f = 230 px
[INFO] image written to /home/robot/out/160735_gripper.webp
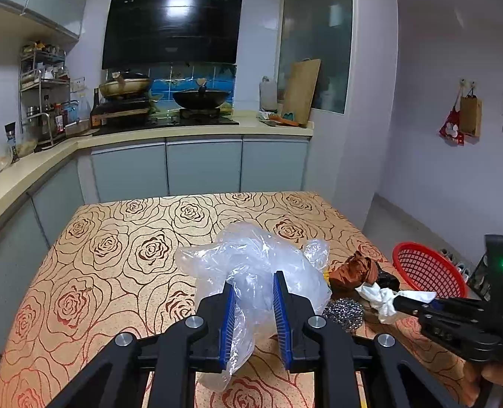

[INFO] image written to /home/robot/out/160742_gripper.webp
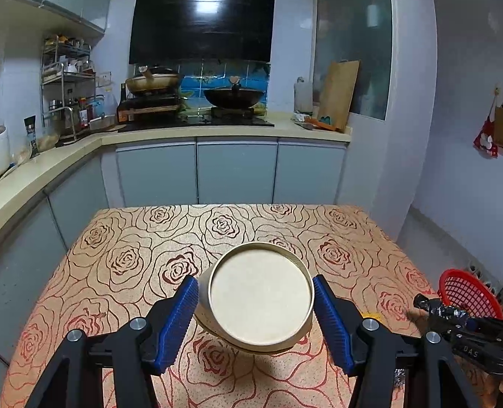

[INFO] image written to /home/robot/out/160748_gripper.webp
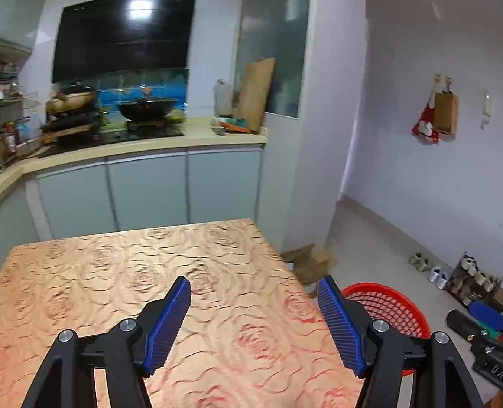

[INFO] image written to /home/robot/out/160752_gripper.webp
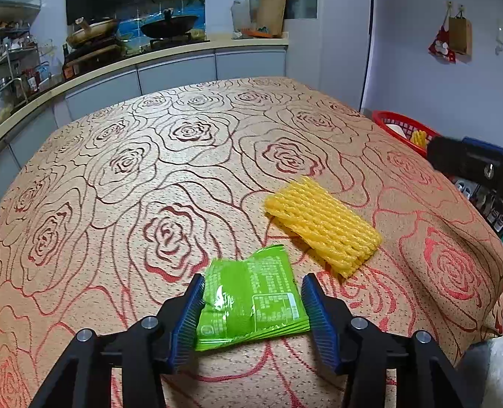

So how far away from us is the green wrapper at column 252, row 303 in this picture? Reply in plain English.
Roughly 100 millimetres from the viewpoint.

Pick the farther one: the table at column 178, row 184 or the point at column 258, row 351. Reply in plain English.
Farther: the table at column 178, row 184

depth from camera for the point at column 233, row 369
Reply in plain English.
The point at column 233, row 369 sits about 89 millimetres away.

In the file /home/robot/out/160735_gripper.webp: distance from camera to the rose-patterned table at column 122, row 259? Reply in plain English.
Roughly 330 millimetres.

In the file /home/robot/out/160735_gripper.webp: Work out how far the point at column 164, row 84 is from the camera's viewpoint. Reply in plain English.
That's 1273 millimetres.

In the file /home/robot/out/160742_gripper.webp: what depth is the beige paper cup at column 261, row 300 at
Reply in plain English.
The beige paper cup at column 261, row 300 sits about 100 millimetres away.

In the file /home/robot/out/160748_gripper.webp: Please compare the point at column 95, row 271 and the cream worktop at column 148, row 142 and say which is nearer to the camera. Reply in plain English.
It looks like the point at column 95, row 271 is nearer.

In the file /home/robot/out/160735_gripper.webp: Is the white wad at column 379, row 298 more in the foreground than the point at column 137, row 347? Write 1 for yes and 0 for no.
0

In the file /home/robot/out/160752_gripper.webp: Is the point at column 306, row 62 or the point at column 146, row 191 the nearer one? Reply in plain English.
The point at column 146, row 191, I think.

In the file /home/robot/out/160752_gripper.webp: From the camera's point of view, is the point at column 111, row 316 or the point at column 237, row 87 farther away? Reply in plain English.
The point at column 237, row 87, it's more distant.

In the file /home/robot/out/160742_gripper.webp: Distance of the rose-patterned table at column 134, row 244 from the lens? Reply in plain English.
363 millimetres or so.

